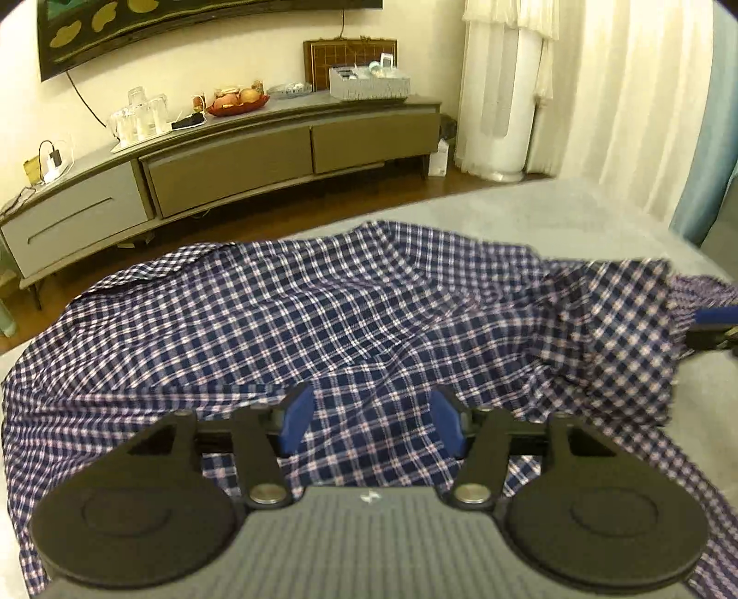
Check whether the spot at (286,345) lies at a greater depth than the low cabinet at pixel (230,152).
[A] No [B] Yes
A
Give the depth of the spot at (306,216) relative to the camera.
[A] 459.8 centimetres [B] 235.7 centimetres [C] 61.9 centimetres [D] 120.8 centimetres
D
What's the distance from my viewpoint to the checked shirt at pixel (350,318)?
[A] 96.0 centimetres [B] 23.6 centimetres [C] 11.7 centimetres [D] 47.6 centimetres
B
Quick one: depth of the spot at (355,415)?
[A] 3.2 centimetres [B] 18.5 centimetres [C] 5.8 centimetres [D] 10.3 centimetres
B
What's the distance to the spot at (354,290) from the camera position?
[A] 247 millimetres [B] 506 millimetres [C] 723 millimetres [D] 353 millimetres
A
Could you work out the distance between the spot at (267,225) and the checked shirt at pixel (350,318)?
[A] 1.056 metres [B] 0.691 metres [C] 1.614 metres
A
